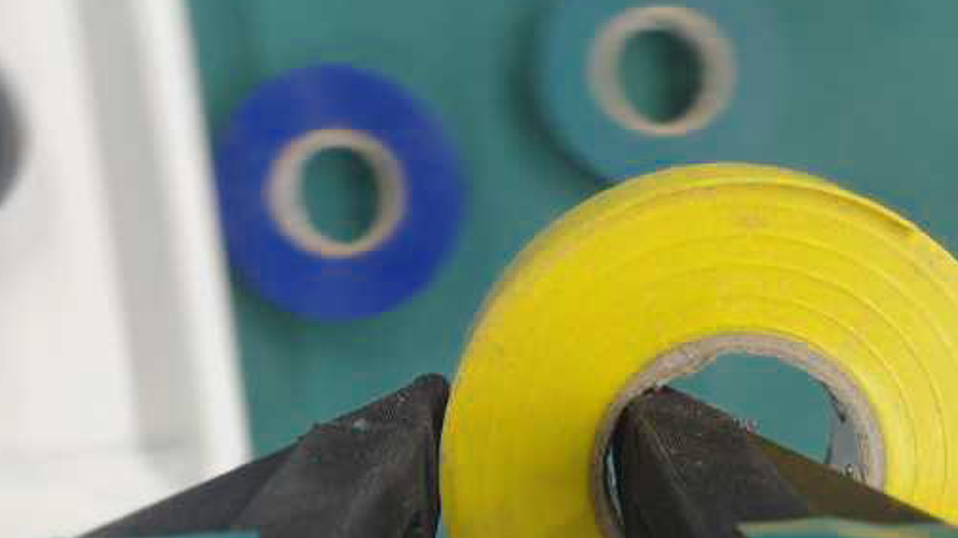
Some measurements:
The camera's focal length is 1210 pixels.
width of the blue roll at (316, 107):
7 centimetres
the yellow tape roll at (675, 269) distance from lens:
13 centimetres
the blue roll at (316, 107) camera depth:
36 centimetres
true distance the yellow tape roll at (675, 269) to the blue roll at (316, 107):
24 centimetres
